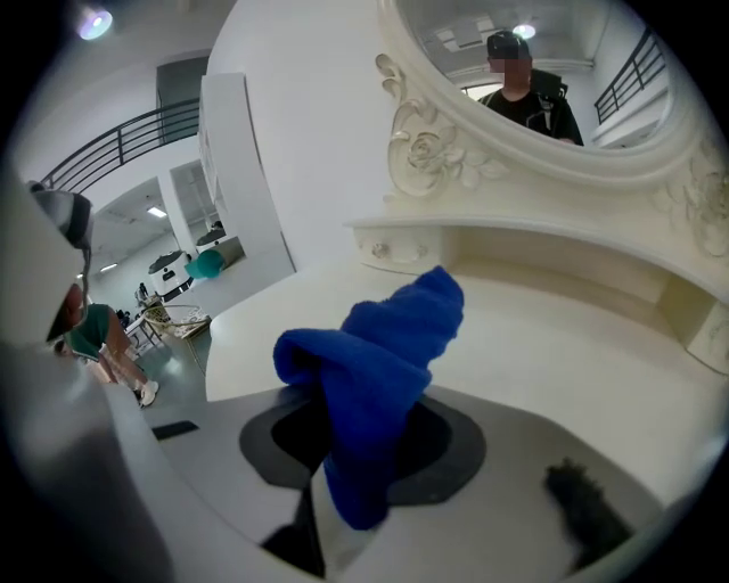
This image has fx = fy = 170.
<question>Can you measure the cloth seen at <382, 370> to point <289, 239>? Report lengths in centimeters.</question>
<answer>103.6 centimeters</answer>
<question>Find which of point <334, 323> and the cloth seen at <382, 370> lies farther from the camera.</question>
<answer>point <334, 323></answer>
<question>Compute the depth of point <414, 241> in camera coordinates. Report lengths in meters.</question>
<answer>0.231 meters</answer>
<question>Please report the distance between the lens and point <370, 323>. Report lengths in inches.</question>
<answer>2.9 inches</answer>
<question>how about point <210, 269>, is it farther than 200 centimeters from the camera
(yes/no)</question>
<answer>no</answer>
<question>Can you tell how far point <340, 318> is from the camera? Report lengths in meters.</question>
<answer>0.212 meters</answer>
